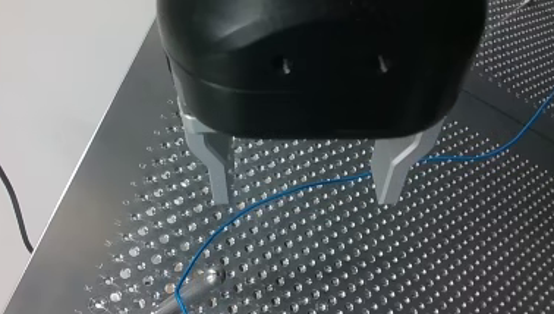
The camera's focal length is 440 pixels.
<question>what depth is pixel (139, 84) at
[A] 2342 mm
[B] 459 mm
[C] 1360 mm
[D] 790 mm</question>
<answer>B</answer>
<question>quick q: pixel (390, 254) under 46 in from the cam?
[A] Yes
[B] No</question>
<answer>A</answer>
